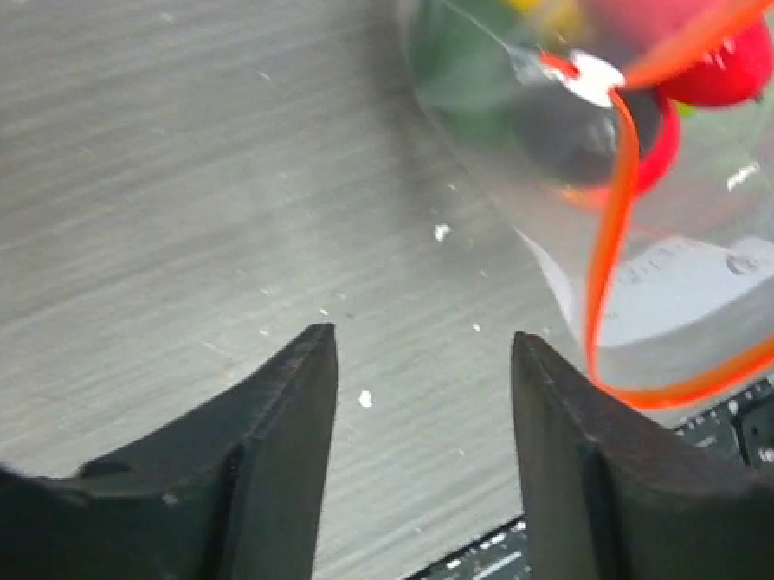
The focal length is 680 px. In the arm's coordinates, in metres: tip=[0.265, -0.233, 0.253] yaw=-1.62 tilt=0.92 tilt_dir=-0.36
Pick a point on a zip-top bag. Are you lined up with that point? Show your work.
Zip-top bag: at (709, 244)
Where the gripper would land if it went straight down: (263, 285)
Gap right in the picture ≈ 0.307 m
Gap up in the picture ≈ 0.026 m
Picture right, in the arm's axes = (cos(yaw), sin(yaw)) = (cos(-1.62), sin(-1.62)) = (-0.049, -0.999)
Picture up, in the arm's axes = (-sin(yaw), cos(yaw)) = (0.999, -0.049)
Move = gap right × picture right + gap up × picture up = 0.307 × (-0.049, -0.999) + 0.026 × (0.999, -0.049) = (0.011, -0.308) m
New position = tip + move = (0.265, -0.233) + (0.011, -0.308) = (0.276, -0.541) m
Distance to move = √(0.011² + (-0.308)²) = 0.308 m
Lined up (within 0.02 m)? 0.308 ≥ 0.02, so no
